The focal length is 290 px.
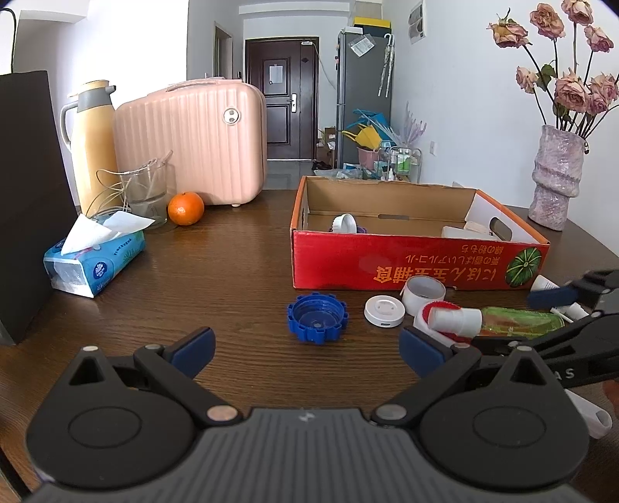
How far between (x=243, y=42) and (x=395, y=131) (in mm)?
3122

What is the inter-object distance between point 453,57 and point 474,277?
5.490 feet

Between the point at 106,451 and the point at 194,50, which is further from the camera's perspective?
the point at 194,50

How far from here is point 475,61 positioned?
1.039 m

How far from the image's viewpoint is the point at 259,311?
0.289m

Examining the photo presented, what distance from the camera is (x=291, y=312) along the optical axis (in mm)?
256

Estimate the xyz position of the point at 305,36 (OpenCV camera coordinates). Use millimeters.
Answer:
(-43, -3502, 3602)

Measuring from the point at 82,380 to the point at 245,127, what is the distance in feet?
1.570

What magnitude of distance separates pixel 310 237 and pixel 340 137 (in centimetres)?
296.0

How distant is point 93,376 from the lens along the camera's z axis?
7.1 cm

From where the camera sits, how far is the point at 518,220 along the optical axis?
0.346 meters

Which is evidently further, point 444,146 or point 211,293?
point 444,146

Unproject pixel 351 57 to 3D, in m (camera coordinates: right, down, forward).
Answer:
(0.446, -2.068, 2.438)

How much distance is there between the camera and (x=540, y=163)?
0.493 metres

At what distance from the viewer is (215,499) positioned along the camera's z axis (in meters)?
0.033

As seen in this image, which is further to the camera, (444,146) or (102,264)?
(444,146)

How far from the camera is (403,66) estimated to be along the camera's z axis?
214.9 centimetres

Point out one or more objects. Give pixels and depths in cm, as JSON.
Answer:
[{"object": "blue cap", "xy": [317, 316], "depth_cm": 26.9}]
